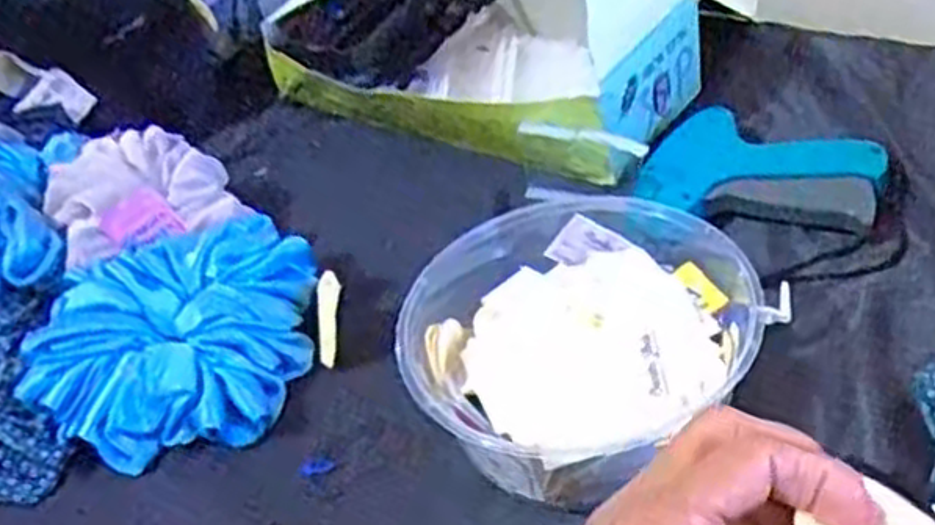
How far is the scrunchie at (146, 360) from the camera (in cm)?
46.9
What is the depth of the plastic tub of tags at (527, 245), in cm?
43.2
